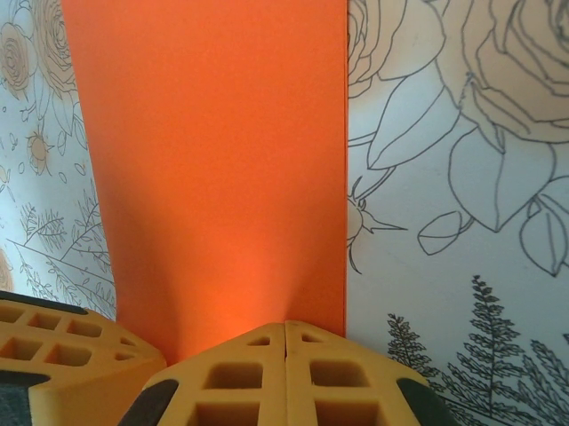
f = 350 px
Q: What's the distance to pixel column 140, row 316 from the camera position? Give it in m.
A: About 0.134 meters.
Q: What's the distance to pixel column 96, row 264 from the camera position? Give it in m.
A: About 0.145 meters.
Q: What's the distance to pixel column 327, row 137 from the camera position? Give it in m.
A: About 0.074 meters.
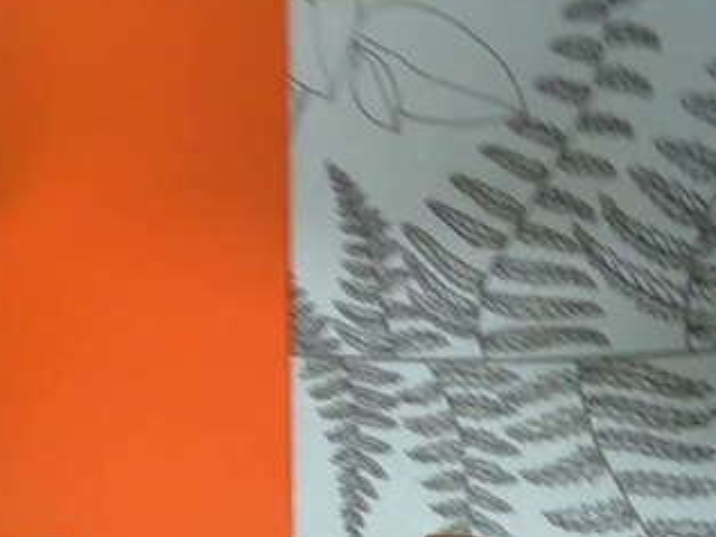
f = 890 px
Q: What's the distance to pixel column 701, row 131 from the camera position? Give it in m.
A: About 0.105 meters.
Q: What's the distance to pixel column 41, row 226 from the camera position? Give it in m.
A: About 0.150 meters.
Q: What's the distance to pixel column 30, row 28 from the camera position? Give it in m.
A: About 0.143 meters.
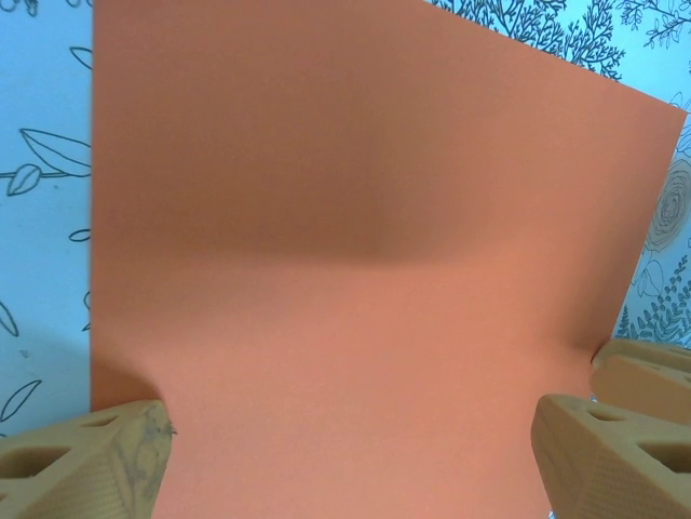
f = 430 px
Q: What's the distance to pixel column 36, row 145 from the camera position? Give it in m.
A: About 0.070 meters.
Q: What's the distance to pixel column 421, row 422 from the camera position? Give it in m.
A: About 0.138 meters.
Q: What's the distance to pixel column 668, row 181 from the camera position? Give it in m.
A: About 0.169 meters.
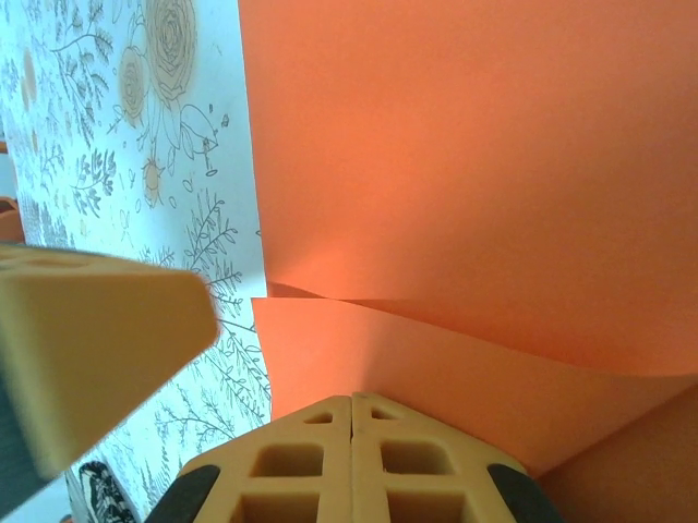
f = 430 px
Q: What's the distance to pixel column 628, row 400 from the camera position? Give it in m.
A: About 0.056 meters.
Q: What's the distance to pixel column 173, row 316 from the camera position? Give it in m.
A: About 0.087 meters.
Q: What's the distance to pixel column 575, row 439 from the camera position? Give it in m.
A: About 0.062 meters.
